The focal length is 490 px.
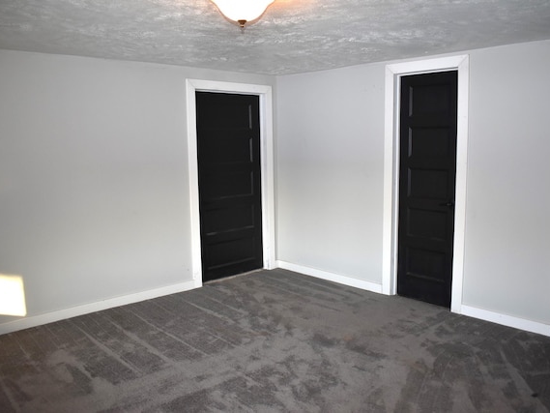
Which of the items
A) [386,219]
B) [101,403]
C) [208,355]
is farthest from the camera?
[386,219]

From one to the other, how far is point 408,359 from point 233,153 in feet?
9.88

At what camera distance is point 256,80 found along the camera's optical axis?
5.54m

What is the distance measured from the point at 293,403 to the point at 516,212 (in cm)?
238

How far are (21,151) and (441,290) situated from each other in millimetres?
3878

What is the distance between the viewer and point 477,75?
4.04 m

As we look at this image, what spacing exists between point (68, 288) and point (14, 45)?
206 centimetres

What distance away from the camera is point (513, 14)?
9.55ft

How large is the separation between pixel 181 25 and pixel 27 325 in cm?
283

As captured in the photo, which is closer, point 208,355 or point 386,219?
point 208,355

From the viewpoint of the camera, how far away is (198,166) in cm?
522

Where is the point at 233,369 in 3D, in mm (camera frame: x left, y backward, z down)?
(289, -3395, 1139)

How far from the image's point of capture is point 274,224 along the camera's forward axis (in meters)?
5.94

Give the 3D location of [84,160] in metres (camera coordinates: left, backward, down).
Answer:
(1.70, -4.36, -0.41)

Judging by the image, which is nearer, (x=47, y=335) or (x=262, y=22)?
(x=262, y=22)

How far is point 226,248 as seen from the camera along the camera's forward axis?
558cm

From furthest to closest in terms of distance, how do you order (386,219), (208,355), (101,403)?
(386,219) → (208,355) → (101,403)

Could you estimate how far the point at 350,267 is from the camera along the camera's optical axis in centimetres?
525

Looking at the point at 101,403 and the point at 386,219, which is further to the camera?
the point at 386,219

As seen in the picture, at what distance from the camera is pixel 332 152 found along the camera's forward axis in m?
5.27

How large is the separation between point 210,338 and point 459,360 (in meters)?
1.91

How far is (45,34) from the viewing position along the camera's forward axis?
3.35 m

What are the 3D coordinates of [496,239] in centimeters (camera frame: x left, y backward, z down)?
(-186, -405, 28)
